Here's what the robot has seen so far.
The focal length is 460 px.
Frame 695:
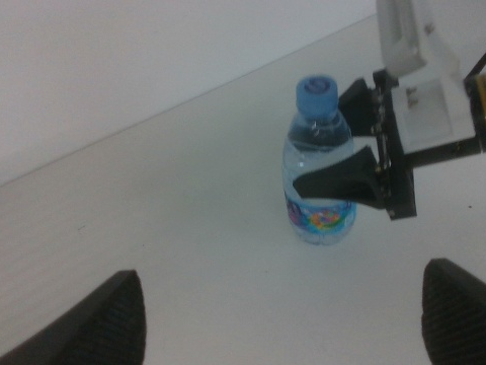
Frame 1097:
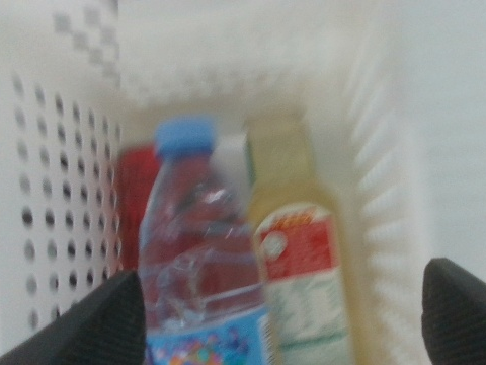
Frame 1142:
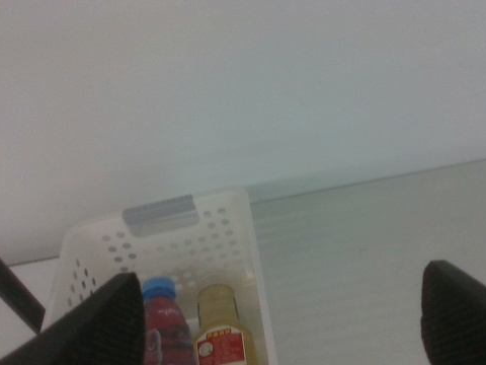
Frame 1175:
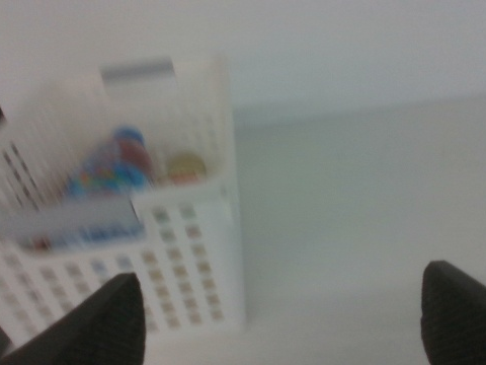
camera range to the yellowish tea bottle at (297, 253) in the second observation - 9.8 inches
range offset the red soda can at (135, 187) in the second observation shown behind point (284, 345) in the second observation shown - 1.7 inches
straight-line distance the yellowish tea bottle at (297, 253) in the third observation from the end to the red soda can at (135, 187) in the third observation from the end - 4.4 inches
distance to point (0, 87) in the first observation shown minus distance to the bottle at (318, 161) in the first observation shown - 5.0 inches
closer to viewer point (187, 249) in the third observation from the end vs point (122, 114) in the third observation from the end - Point (187, 249) in the third observation from the end
